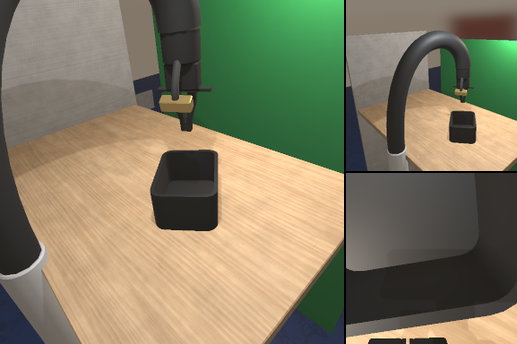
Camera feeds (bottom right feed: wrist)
> how far away is the bin at (388, 209) from the camera in this shot
(Unit: centimeters) No need to be exact.
21
> distance from camera to the surface at (414, 206), in centimeters? No need to be exact.
22
> The surface at (419, 319) vs the surface at (396, 236): is the first one farther from the camera? Yes or no?
no
